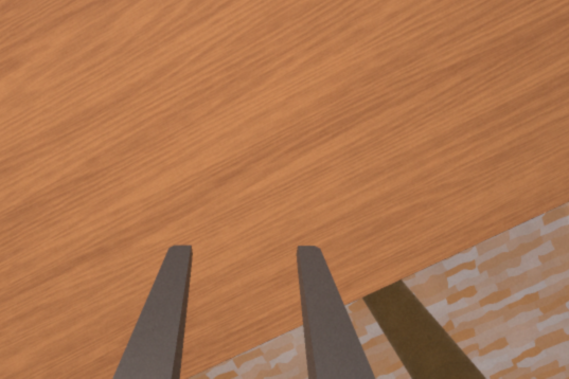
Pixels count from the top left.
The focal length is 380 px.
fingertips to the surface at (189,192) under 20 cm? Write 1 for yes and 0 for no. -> 1
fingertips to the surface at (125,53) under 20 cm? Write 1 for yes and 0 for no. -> 1
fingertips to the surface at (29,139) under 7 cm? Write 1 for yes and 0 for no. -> 0
